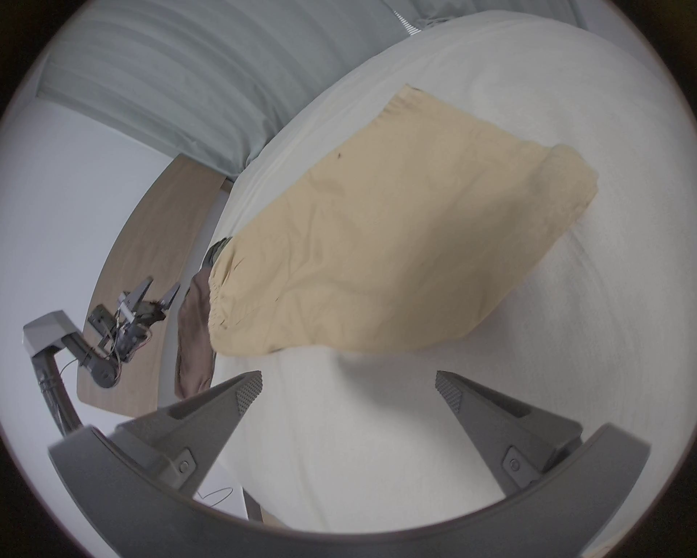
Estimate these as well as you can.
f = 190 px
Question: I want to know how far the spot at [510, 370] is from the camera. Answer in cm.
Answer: About 7.7 cm.

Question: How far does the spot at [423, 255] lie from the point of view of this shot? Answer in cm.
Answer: 13.5 cm.

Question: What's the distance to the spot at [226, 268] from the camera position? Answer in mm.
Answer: Somewhere near 316 mm.

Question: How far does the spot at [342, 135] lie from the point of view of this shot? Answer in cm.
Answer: Depth: 29.6 cm.

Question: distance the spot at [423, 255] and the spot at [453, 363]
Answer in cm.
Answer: I get 7.8 cm.

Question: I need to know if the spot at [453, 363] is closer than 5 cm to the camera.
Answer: no

